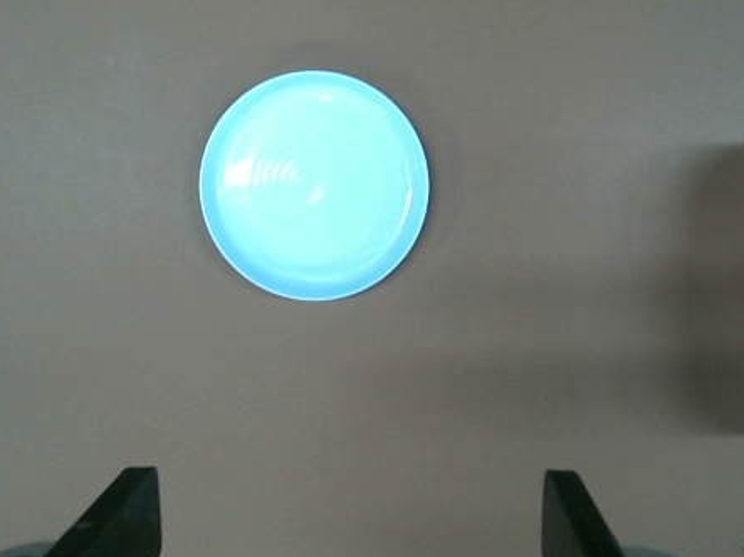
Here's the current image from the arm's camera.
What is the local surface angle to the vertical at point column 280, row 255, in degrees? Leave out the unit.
87
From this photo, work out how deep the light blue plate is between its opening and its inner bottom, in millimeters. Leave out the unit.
10
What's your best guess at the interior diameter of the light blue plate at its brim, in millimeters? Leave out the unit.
172
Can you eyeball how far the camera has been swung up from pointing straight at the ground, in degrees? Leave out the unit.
5
